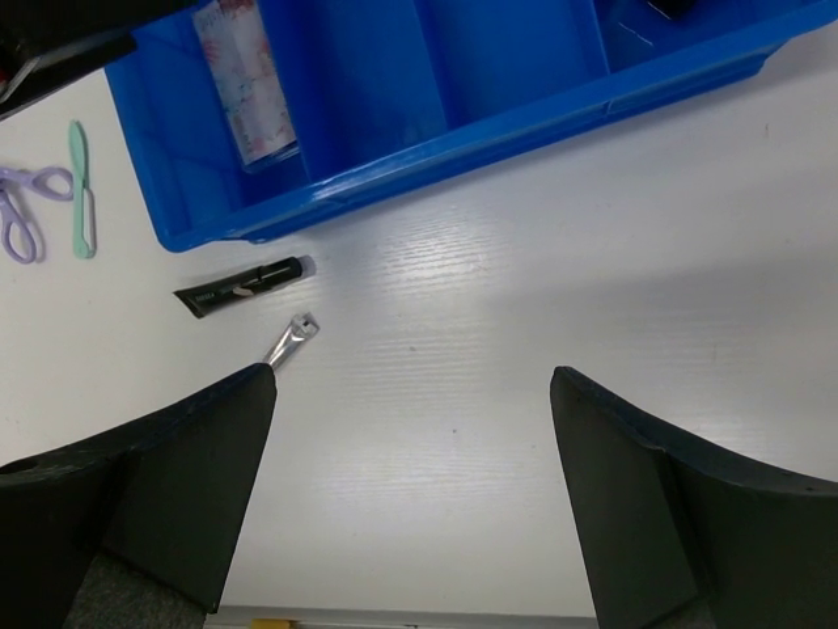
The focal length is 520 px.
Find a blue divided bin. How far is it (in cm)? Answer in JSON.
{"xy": [411, 92], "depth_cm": 32.4}
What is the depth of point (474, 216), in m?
0.328
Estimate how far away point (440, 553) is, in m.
0.365
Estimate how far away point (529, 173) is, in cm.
31.7
